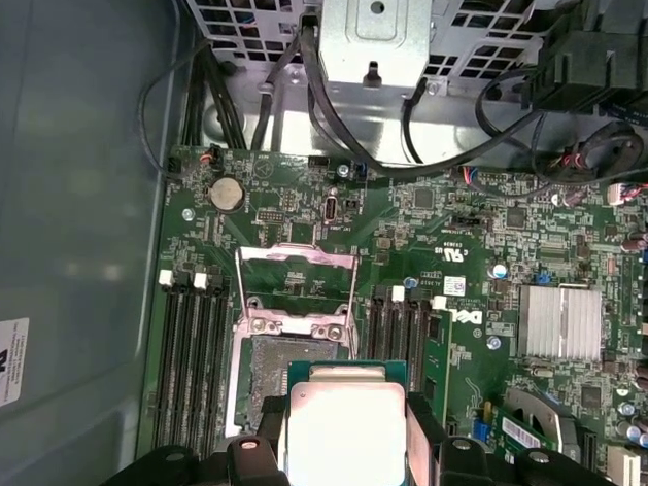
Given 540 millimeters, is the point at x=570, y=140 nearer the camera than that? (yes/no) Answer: yes
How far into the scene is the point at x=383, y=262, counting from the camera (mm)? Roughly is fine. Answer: about 253 millimeters
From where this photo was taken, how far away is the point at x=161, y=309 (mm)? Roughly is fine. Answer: about 249 millimeters
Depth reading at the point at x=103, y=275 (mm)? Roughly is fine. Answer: about 198 millimeters
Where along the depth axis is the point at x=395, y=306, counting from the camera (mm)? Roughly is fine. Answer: about 245 millimeters
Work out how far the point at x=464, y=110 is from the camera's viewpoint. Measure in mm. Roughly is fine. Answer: about 276 millimeters
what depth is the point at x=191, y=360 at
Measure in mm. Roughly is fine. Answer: about 247 millimeters
